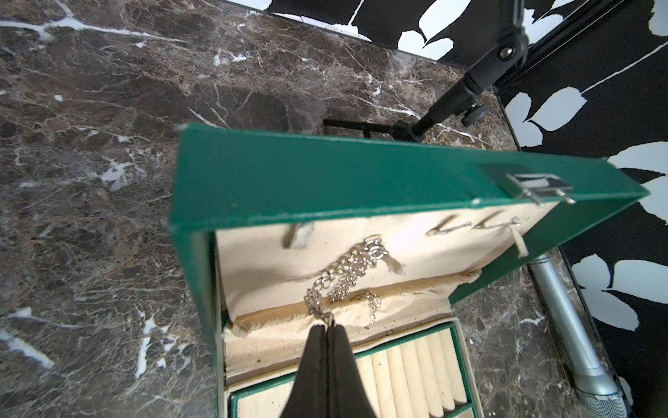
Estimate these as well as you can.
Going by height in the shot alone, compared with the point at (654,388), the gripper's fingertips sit higher.
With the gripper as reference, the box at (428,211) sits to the right.
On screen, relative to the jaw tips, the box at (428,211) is higher.
